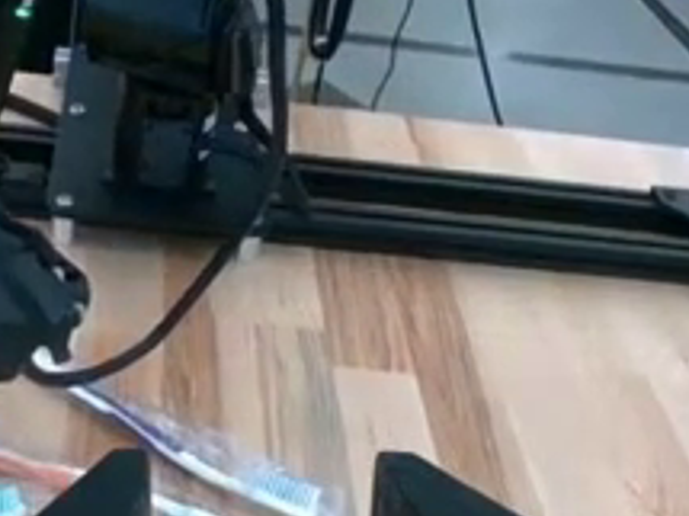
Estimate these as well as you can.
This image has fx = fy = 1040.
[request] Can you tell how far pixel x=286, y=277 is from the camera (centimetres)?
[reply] Looks like 59.7 centimetres.
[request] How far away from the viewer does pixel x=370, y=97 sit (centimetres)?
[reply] Roughly 287.4 centimetres.
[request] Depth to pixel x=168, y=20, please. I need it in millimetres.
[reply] Approximately 515 millimetres.
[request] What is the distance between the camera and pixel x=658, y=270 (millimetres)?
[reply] Looks like 675 millimetres.
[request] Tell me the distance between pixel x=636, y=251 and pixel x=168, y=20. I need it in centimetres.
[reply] roughly 32.3 centimetres
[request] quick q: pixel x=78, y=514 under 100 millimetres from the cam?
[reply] yep
